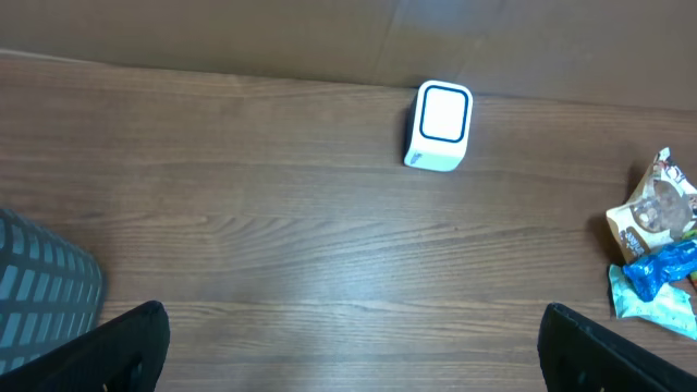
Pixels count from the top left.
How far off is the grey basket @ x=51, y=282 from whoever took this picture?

Approximately 33.3 centimetres

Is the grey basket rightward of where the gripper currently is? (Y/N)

N

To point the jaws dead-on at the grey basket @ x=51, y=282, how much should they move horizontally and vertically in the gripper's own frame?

Left by 28.5 centimetres, then down by 14.8 centimetres

